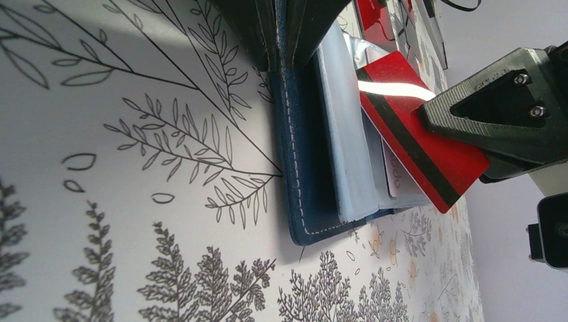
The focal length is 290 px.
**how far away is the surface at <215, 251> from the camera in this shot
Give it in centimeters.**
The camera is 6.9 cm from the surface at <215, 251>.

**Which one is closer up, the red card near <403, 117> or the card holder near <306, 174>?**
The card holder, by the look of it.

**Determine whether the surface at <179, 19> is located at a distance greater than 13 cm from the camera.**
No.

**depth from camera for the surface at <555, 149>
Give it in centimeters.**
It's 15.0 cm away.

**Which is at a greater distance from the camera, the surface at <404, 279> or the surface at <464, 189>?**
The farther one is the surface at <404, 279>.

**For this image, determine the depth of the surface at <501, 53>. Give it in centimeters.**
The depth is 67.1 cm.

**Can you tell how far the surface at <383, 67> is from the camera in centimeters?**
Depth: 16.4 cm.

